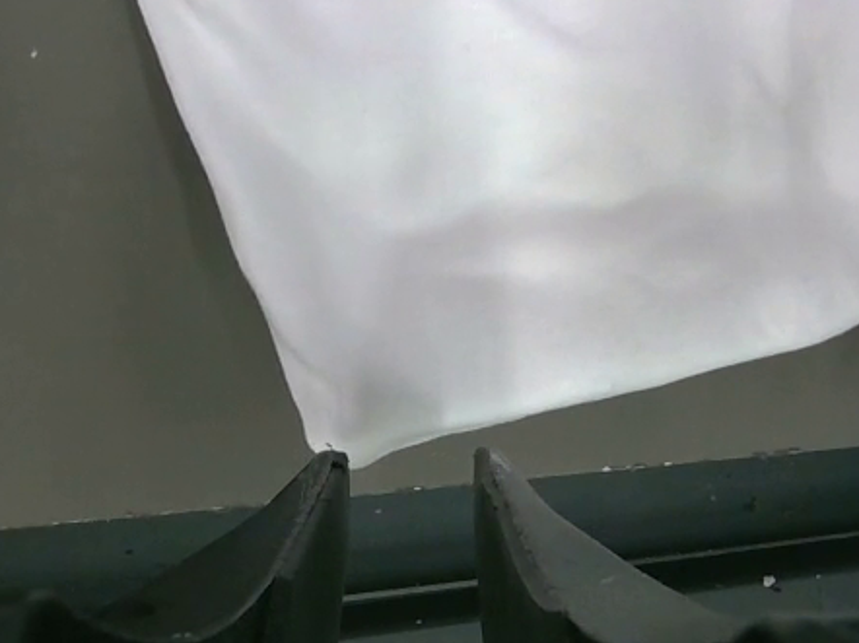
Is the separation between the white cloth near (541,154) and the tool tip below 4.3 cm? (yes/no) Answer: no
